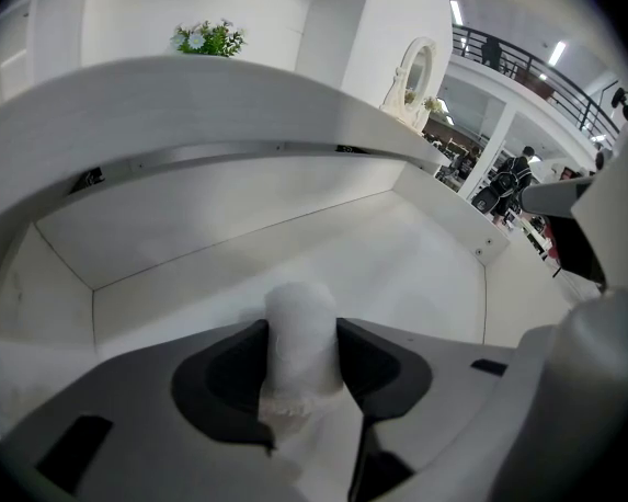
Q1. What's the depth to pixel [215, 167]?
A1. 95 millimetres.

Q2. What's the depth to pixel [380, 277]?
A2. 170 millimetres.

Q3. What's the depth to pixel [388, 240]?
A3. 221 millimetres.

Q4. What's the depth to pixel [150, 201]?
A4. 75 millimetres.

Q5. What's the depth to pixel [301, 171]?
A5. 155 millimetres.

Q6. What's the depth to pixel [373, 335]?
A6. 74 millimetres.

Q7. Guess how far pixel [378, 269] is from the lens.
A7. 178 millimetres.

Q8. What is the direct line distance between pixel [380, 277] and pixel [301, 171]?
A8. 137 millimetres.

